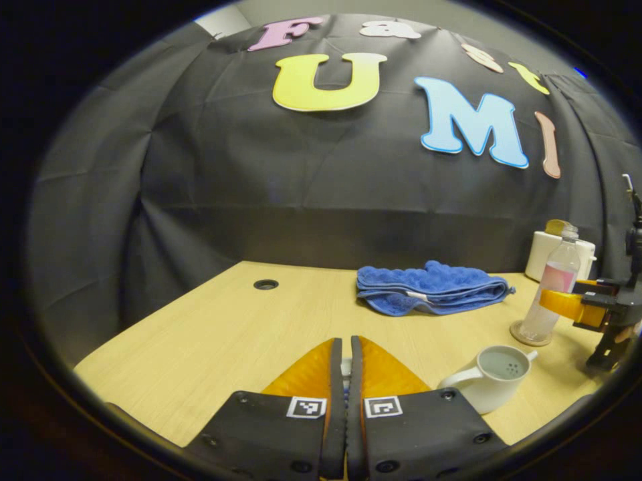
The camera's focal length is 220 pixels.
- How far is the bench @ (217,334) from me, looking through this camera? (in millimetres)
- Around 271 millimetres.
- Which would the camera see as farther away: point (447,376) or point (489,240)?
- Point (489,240).
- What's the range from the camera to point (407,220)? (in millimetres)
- Around 521 millimetres.
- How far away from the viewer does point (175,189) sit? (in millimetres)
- Around 556 millimetres.
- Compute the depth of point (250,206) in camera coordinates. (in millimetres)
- Around 577 millimetres.
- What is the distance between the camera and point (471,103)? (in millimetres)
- Around 398 millimetres.
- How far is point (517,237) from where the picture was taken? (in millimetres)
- Around 456 millimetres.
